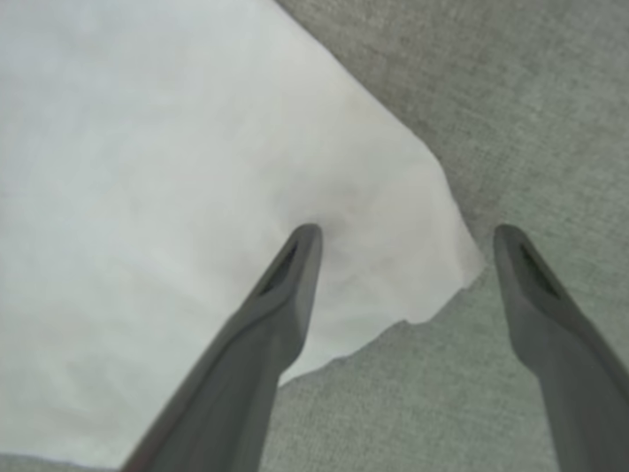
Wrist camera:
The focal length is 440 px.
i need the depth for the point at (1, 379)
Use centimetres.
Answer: About 13.9 centimetres.
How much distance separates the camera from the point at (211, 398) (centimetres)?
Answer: Roughly 7.2 centimetres.
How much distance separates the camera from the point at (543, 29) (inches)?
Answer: Depth: 3.5 inches.
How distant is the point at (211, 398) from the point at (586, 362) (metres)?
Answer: Roughly 0.060 metres in a straight line.
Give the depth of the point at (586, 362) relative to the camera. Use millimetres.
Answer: Somewhere near 63 millimetres.
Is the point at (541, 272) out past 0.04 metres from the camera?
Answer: Yes
